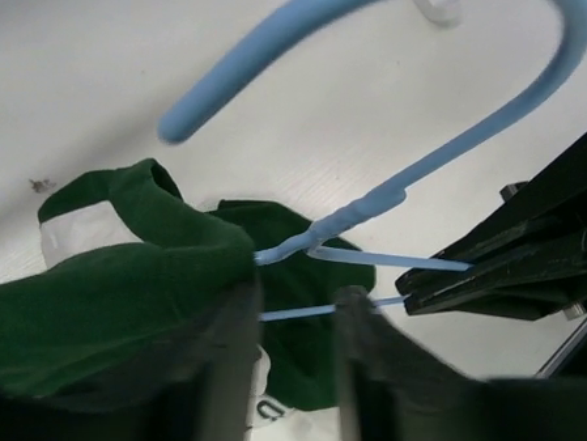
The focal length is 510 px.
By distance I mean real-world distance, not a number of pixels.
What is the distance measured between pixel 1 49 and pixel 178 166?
188mm

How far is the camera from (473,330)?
513 mm

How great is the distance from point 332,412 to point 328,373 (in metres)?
0.085

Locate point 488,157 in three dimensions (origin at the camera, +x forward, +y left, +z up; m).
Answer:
(0.561, -0.217, 0.070)

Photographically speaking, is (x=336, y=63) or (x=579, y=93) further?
(x=579, y=93)

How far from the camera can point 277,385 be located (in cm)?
39.2

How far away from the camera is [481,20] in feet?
1.969

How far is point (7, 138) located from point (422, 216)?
39.8cm

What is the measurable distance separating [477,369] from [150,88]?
0.424 m

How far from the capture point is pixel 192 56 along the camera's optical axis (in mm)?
510

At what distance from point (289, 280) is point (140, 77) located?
242 millimetres

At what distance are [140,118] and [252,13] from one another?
0.542 feet

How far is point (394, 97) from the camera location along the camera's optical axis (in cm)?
55.1

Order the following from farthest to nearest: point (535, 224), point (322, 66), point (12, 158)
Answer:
point (322, 66), point (12, 158), point (535, 224)

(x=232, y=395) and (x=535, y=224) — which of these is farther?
(x=535, y=224)

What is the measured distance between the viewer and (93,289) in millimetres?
168

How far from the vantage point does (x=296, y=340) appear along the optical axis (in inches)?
16.06

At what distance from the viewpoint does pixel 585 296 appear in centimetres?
23.5

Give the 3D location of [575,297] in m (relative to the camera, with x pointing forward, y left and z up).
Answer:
(0.240, -0.137, -0.037)

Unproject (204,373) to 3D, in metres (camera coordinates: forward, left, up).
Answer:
(0.080, 0.014, -0.024)

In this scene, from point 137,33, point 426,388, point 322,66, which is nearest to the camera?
point 426,388

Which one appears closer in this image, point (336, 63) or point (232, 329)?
point (232, 329)

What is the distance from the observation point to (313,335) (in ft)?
1.345
